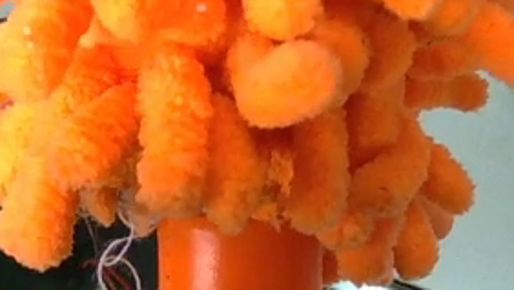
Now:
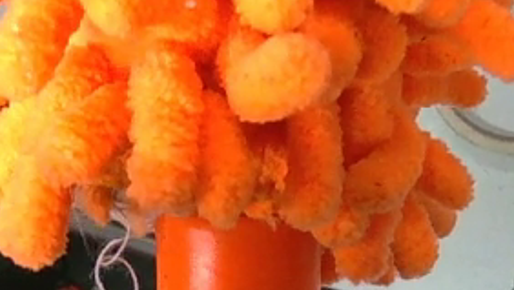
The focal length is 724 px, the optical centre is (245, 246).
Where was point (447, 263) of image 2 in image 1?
[509, 252]
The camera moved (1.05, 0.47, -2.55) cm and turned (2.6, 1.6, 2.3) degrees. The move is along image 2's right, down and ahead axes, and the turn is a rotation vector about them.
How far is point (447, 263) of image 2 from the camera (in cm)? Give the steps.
Same point in image 1: (509, 252)
Lens distortion: small
Corrected for the turn = (509, 252) rotated by (-2.6, -1.6, -2.3) degrees = (487, 275)
Disparity in x = 487 - 447 = 40 px
Pixels from centre = 487 - 245 = 242 px
Depth = (focal length · move right - pixels from centre · move ahead) / disparity = (724 · 1.05 - 242 · (-2.55)) / 40 = (760.2 - (-617.1)) / 40 = 1377.3 / 40 = 34.4 cm
